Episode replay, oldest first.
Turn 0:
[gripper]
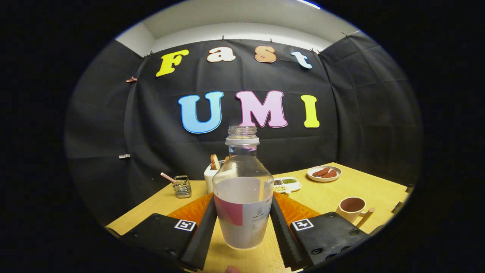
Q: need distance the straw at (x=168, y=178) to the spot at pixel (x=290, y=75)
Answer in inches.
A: 45.1
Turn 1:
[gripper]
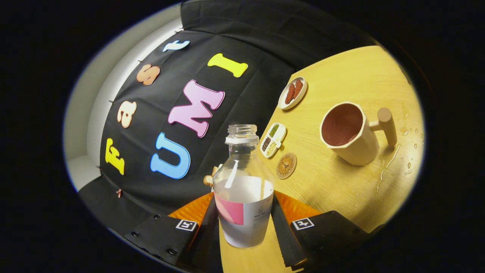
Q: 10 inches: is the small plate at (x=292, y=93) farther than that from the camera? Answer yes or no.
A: yes
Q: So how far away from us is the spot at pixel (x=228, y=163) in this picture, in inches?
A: 4.5
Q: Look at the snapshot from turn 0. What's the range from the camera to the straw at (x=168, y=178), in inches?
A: 16.5
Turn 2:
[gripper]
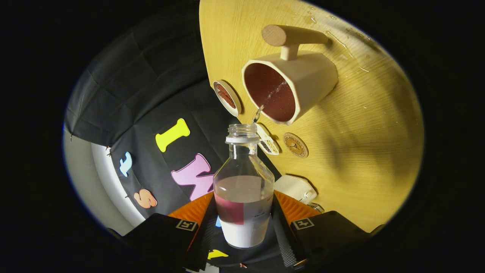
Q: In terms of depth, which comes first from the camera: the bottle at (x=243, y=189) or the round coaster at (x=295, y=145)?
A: bottle
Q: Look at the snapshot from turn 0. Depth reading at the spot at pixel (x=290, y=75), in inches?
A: 33.4
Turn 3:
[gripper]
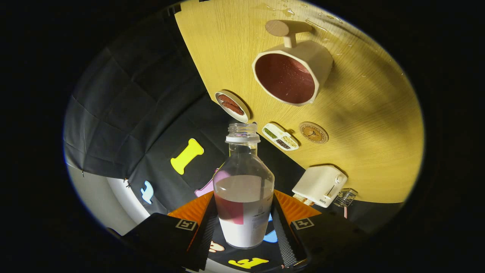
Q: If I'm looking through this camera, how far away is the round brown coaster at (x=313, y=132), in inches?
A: 12.6
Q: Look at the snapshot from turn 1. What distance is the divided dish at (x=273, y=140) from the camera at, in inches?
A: 19.8
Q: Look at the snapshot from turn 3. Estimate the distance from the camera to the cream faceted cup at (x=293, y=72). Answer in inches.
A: 6.4
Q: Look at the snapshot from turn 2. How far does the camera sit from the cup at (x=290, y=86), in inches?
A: 3.3
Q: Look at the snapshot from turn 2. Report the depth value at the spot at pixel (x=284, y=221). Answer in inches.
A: 3.0
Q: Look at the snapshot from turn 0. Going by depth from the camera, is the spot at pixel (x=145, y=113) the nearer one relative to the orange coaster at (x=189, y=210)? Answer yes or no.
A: no
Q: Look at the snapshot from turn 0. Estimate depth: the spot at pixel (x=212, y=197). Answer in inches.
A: 4.9
